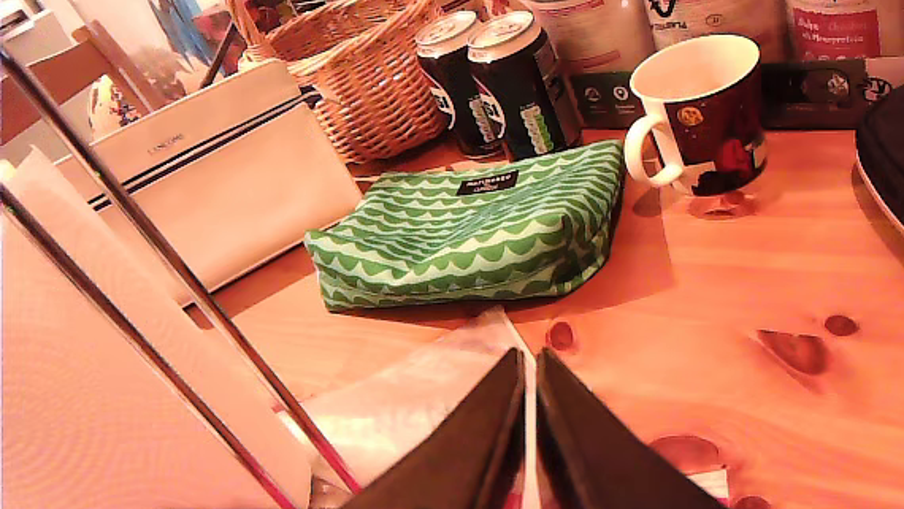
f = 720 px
### How long is the mug located at (706, 135)? Give it in metres.
0.106 meters

### is the mug located at (706, 135) thinner than 0.029 meters across
no

### Tell me which of the wicker basket located at (351, 48) and the mug located at (706, 135) sits nearer to the lens.
the mug

